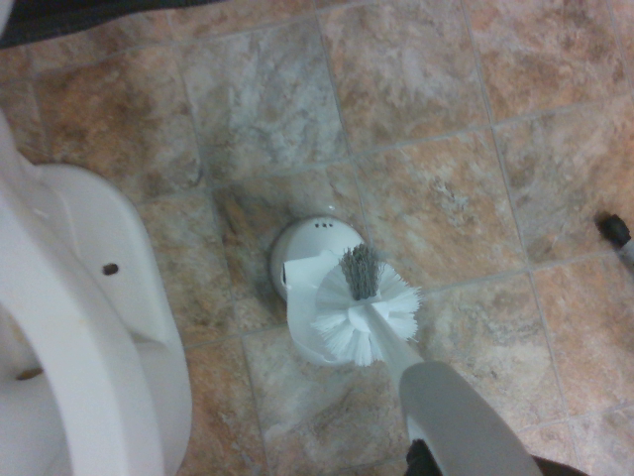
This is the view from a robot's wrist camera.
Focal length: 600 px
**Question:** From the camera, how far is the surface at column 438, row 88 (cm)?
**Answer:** About 82.8 centimetres

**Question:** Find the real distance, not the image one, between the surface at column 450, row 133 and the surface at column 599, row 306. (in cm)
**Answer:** About 30.6 centimetres

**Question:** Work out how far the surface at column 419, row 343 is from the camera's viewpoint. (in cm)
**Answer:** About 80.1 centimetres

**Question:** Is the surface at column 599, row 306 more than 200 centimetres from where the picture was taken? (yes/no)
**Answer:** No

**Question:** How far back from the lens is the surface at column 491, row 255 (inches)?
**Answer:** About 32.0 inches

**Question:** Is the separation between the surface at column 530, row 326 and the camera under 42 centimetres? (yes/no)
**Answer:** No

